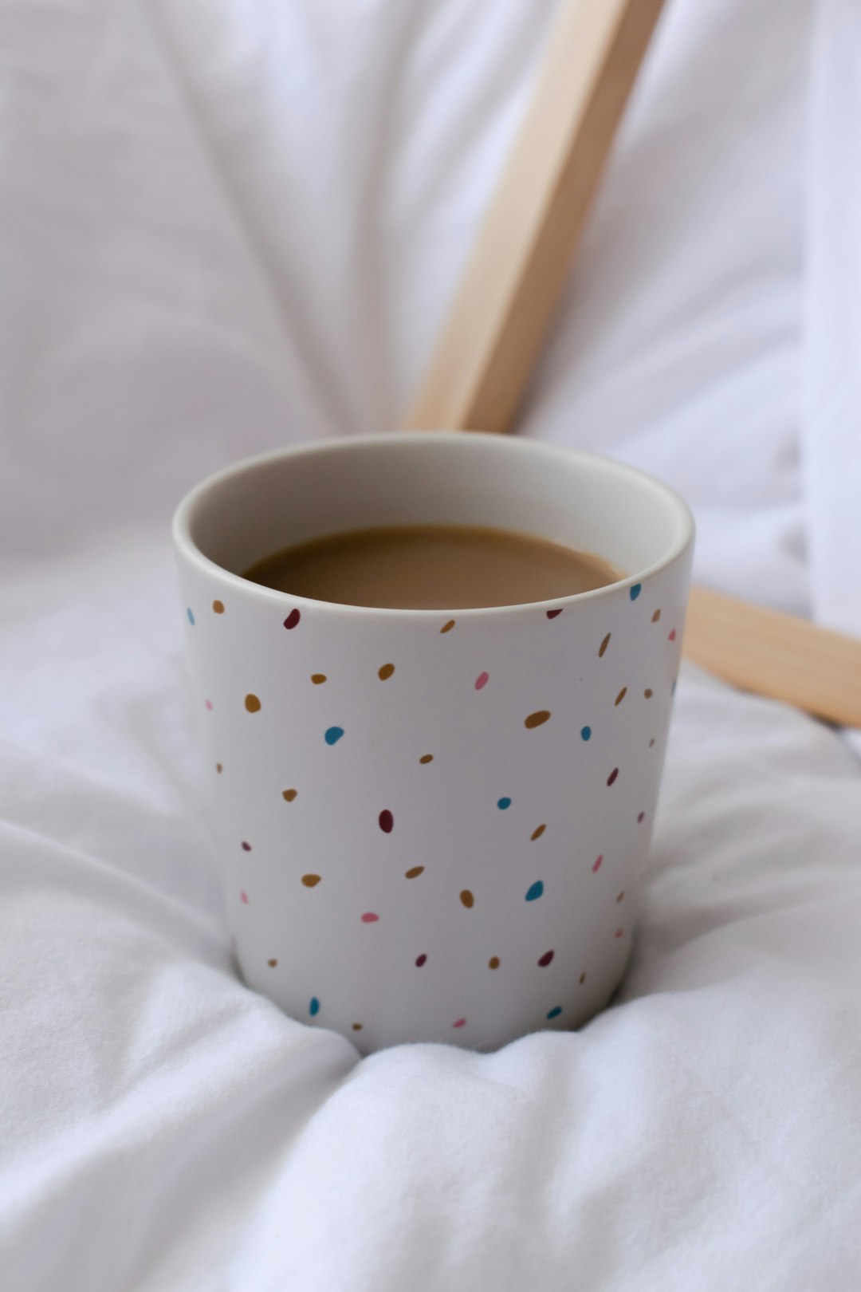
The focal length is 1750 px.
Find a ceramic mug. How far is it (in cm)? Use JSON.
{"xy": [433, 738], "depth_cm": 25.6}
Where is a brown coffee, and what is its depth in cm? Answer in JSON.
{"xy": [433, 569], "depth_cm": 30.4}
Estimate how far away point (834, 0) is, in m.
0.386
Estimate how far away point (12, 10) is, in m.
0.398
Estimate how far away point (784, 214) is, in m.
0.405
